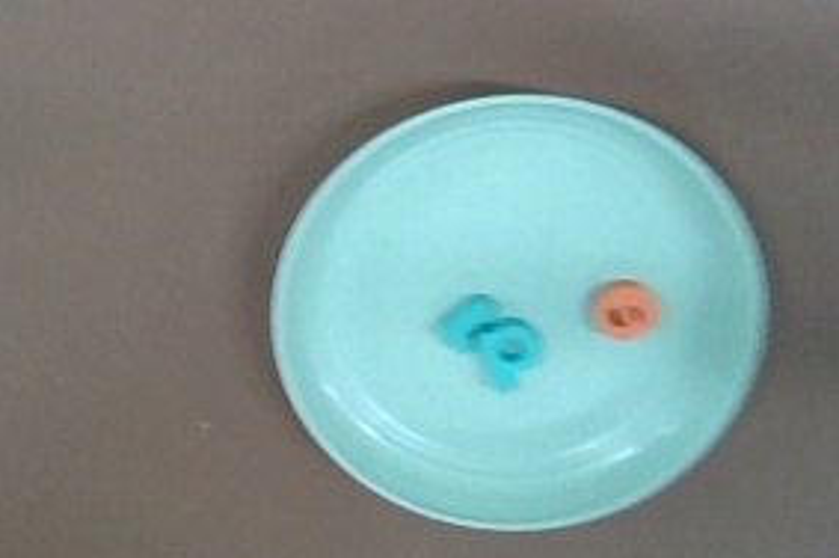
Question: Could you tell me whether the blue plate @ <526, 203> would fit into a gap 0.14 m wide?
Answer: no

